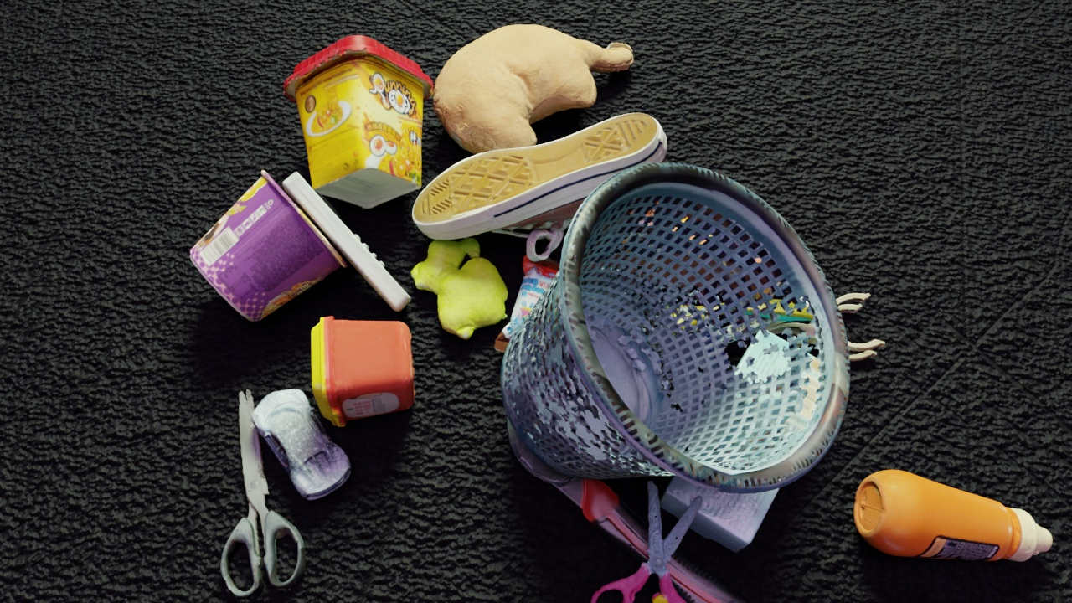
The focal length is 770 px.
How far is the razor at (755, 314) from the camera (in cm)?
68.1
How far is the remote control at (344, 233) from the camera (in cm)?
68.1
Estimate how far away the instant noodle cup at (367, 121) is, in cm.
72.6
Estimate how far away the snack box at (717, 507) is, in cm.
63.9
